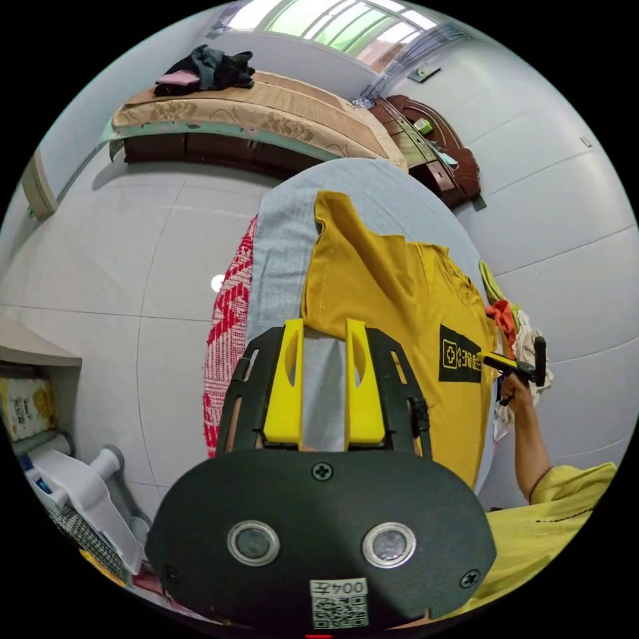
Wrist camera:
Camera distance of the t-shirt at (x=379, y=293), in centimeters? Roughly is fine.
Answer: I'd say 24 cm.
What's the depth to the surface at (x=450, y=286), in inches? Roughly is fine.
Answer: About 15 in from the camera.
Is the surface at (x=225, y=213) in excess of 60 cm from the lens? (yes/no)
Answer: Yes
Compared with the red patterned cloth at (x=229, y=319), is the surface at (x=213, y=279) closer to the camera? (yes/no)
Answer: No
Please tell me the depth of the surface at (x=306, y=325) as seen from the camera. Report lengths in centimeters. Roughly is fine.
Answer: 18 cm.
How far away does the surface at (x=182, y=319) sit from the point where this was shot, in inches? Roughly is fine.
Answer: That's 30 in.
